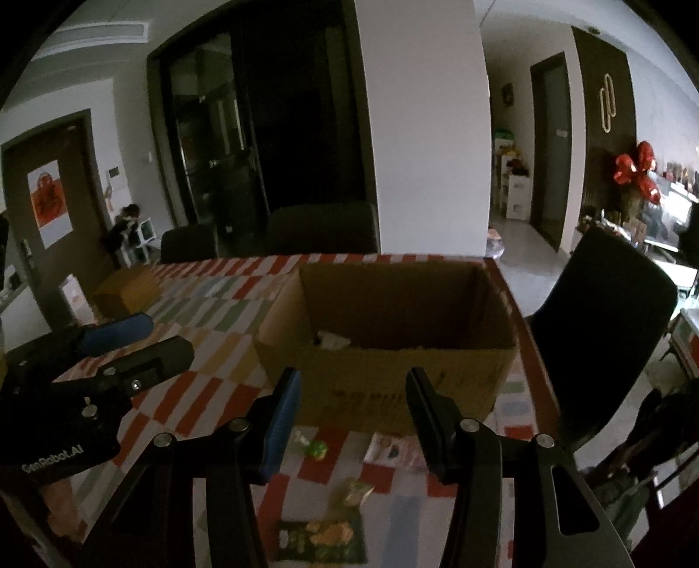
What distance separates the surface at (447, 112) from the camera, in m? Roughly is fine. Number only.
1.0
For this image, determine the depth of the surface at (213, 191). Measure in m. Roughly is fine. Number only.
1.6
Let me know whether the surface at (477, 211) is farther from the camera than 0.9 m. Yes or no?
yes
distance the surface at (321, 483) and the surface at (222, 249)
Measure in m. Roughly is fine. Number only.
2.0
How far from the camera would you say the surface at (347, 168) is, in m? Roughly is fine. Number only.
1.4
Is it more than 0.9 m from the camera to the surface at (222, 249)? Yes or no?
yes
